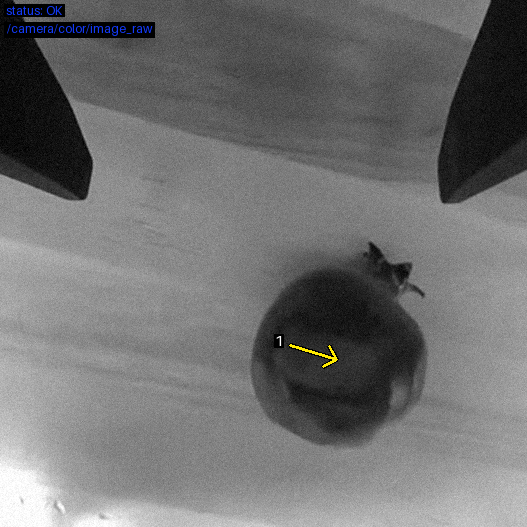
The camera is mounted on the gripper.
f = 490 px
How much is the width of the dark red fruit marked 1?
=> 4.5 cm
